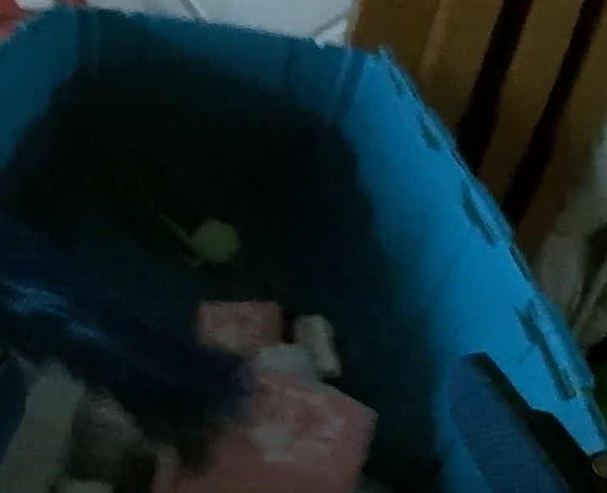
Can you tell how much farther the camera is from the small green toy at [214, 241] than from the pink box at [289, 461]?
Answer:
Approx. 0.377 metres.
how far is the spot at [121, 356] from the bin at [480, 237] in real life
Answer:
Approx. 0.225 metres.
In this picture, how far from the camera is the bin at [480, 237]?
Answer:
Approx. 0.318 metres.
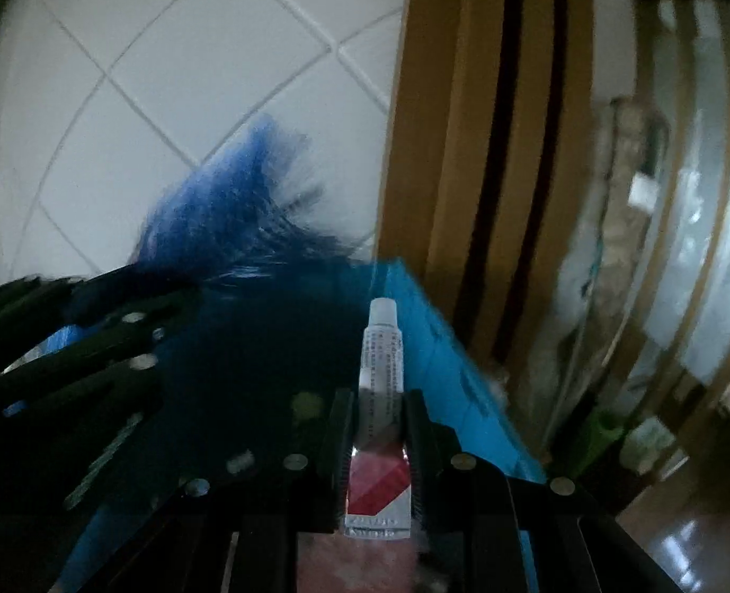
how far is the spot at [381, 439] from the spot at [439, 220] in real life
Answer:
Approx. 0.623 metres.
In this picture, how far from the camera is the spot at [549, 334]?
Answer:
Approx. 0.838 metres.
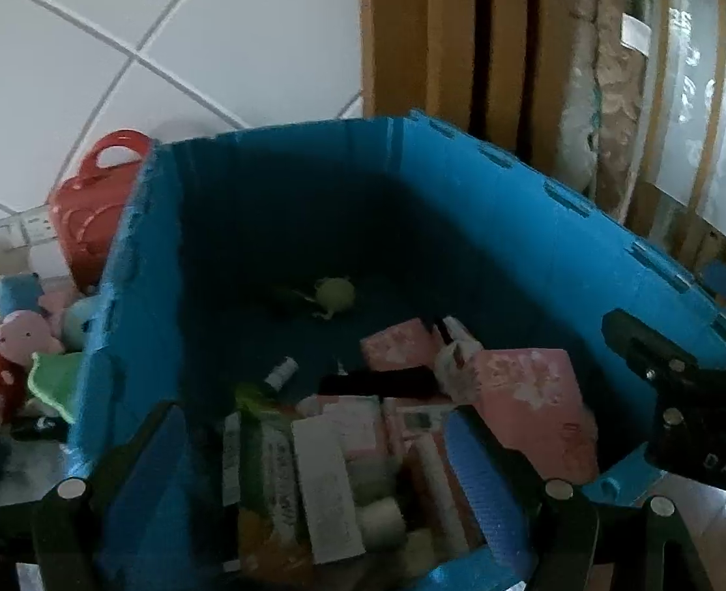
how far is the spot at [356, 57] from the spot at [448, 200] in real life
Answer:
Approx. 0.408 metres.
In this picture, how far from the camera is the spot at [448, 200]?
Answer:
Approx. 0.520 metres.
